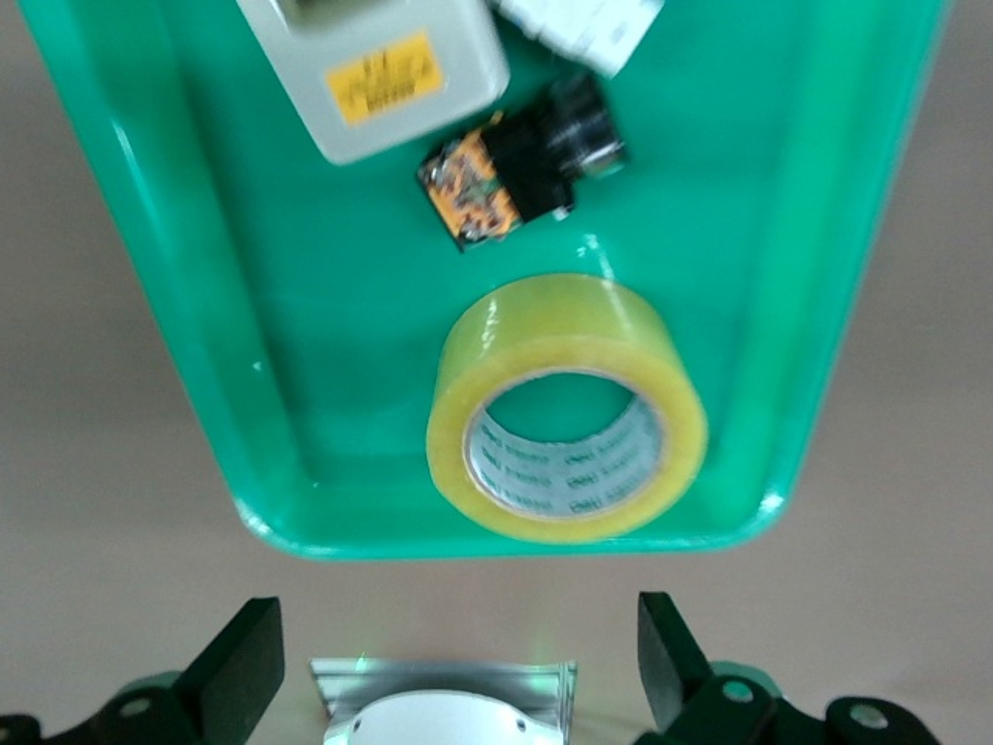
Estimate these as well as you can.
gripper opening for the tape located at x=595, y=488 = 4.1 inches
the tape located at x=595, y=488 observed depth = 10.8 inches
